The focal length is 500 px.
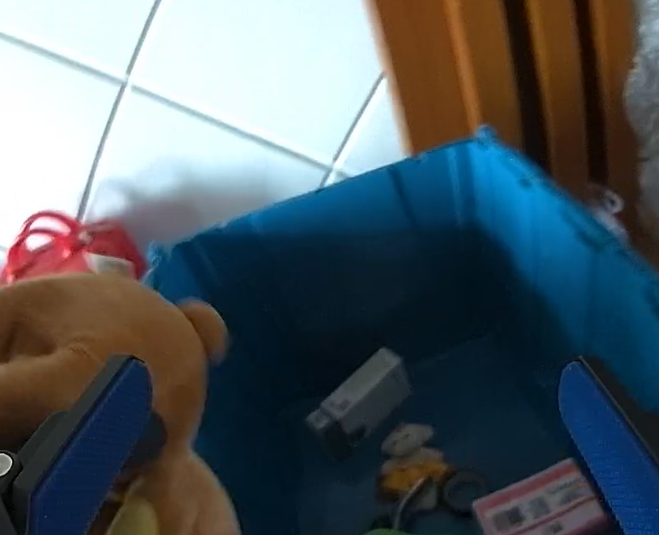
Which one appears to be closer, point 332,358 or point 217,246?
point 217,246

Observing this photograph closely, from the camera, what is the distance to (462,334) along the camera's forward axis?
667mm

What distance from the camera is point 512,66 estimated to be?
0.748 meters

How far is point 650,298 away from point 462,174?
307 mm

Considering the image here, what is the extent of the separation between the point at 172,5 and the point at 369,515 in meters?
0.814

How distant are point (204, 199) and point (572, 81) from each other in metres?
0.728

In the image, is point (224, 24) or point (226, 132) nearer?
point (224, 24)

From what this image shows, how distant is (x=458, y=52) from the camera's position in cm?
74.5

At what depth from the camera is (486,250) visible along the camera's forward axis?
23.42 inches

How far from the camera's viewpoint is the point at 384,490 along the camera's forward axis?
21.13 inches

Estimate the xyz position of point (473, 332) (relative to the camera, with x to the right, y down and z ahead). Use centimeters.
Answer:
(19.8, 9.3, 67.0)

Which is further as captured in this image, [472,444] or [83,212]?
[83,212]

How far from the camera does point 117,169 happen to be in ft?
2.841

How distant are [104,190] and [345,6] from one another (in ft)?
1.847

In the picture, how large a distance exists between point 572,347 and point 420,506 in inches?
9.56

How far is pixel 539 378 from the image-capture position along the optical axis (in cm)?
52.5

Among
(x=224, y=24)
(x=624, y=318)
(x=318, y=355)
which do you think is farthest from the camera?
(x=224, y=24)

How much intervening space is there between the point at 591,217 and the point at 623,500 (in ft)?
1.076

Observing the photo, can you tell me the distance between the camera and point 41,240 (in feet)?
2.766

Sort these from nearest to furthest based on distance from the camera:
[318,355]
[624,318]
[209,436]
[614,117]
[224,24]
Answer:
[624,318] < [209,436] < [318,355] < [224,24] < [614,117]

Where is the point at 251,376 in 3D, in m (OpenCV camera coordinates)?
(-0.102, 0.144, 0.643)

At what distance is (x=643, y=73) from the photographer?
77.7cm

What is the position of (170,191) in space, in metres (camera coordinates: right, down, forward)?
(-0.305, -0.140, 0.912)
